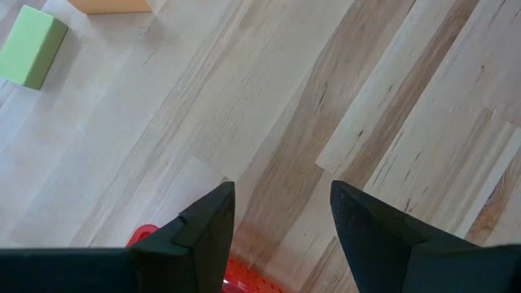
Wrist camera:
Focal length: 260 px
1. Tell me how far the end effector's fingertips are from the block near column 35, row 37. (Unit: m) Format: JSON
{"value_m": 0.244}
